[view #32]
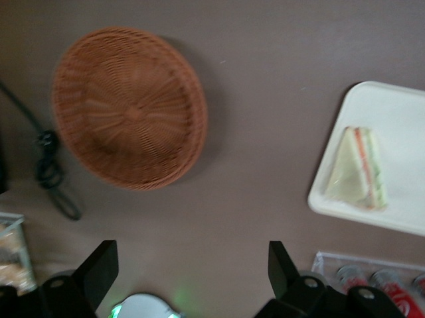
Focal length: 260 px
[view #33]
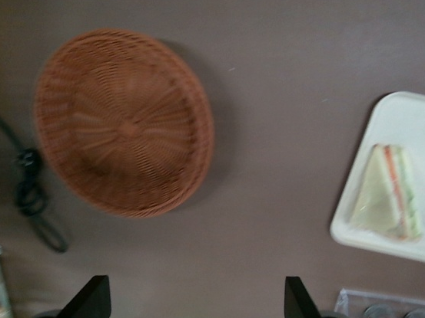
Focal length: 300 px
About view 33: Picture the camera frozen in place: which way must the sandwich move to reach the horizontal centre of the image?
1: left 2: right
1
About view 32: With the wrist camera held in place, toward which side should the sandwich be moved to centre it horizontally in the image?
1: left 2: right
1
